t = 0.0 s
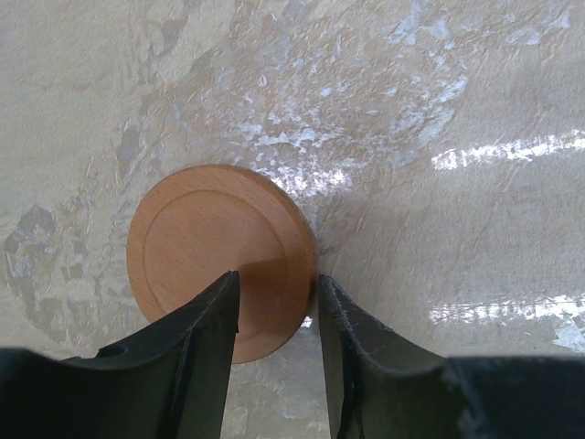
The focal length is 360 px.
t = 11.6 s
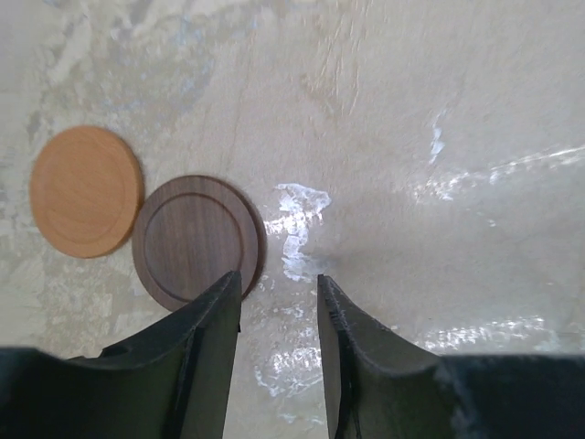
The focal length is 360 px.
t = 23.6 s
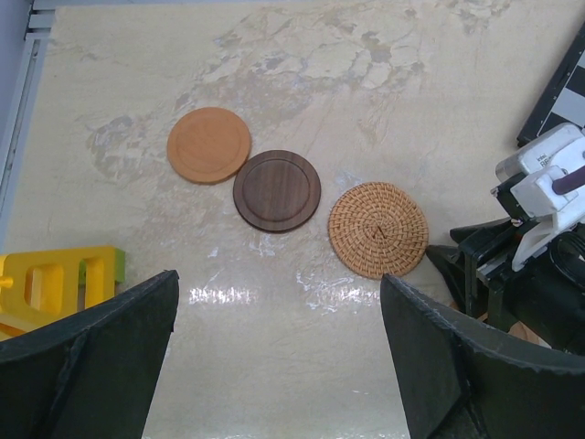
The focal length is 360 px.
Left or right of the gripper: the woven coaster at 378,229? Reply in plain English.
The lateral correction needed for the woven coaster at 378,229 is to the right.
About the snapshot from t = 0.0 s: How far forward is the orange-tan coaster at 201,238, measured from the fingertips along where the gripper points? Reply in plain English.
Only counting the approach direction, the orange-tan coaster at 201,238 is forward of the fingertip plane by 1.8 centimeters.
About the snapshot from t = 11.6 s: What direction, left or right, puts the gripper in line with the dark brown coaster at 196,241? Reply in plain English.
The lateral correction needed for the dark brown coaster at 196,241 is to the left.
